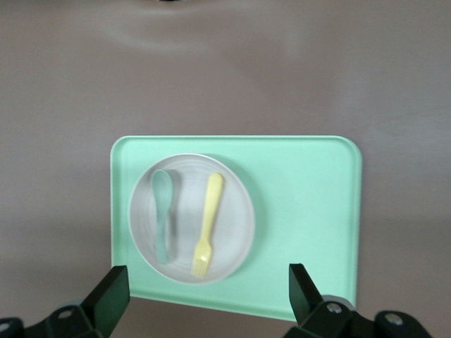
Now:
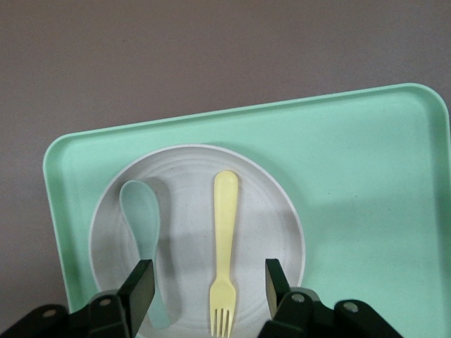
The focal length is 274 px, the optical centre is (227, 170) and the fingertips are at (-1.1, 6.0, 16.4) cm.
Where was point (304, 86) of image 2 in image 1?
[273, 127]
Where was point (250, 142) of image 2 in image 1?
[234, 157]
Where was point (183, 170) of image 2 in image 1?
[191, 168]
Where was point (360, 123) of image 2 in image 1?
[305, 156]
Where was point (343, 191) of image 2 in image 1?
[288, 197]
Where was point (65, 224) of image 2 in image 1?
[117, 190]
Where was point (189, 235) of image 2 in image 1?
[188, 209]
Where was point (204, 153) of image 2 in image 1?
[204, 160]
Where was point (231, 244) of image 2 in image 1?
[212, 219]
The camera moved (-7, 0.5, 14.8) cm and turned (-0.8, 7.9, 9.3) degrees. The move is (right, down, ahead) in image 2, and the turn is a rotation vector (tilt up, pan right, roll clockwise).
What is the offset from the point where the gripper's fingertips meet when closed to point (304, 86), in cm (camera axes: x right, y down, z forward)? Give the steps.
In image 1: (273, 127)
Lens distortion: small
Corrected for the turn = (273, 127) rotated by (0.8, -7.9, -9.3) degrees = (227, 120)
Disparity in x = 227 − 304 = -77 px
Pixels from centre = 227 − 227 = 0 px
Depth = (focal length × move right − pixels from centre × move ahead) / disparity = (274 × (-7) − 0 × 14.8) / (-77) = (-1918 − 0) / (-77) = -1918 / (-77) = 24.9 cm
Right of the camera = (x − centre x) × depth / focal length = (304 − 227) × 24.9 / 274 = 7.0 cm
Down from the camera = (y − centre y) × depth / focal length = (86 − 170) × 24.9 / 274 = -7.6 cm
Offset = (right, down, depth) − fingertips = (7.0, -7.6, 24.9) − (-1.1, 6.0, 16.4) = (8.1, -13.6, 8.5) cm
Would closing now pinch that exact spot? no
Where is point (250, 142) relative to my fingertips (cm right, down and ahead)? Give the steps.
In image 1: (234, 157)
Lens distortion: small
Corrected for the turn = (234, 157) rotated by (0.8, -7.9, -9.3) degrees = (194, 155)
Disparity in x = 194 − 250 = -56 px
Pixels from centre = 194 − 227 = -33 px
Depth = (focal length × move right − pixels from centre × move ahead) / disparity = (274 × (-7) − (-33) × 14.8) / (-56) = (-1918 − (-488.4)) / (-56) = -1429.6 / (-56) = 25.5 cm
Right of the camera = (x − centre x) × depth / focal length = (250 − 227) × 25.5 / 274 = 2.1 cm
Down from the camera = (y − centre y) × depth / focal length = (142 − 170) × 25.5 / 274 = -2.6 cm
Offset = (right, down, depth) − fingertips = (2.1, -2.6, 25.5) − (-1.1, 6.0, 16.4) = (3.2, -8.6, 9.1) cm
Would closing now pinch that exact spot? no
